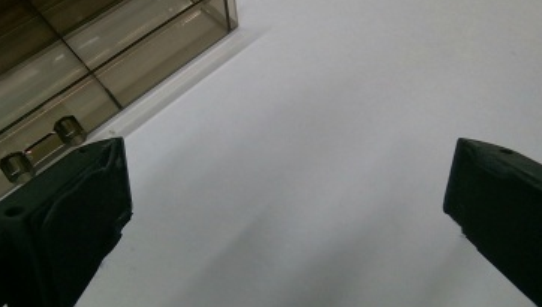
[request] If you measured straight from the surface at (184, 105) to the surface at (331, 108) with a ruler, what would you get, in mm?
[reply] Approximately 73 mm
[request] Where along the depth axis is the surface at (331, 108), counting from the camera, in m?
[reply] Approximately 0.159 m
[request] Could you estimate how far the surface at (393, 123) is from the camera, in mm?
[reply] Approximately 153 mm
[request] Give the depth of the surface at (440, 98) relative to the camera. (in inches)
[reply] Approximately 6.2 in
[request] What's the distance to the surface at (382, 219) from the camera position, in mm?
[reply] Approximately 136 mm
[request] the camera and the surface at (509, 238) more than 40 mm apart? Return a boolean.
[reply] True
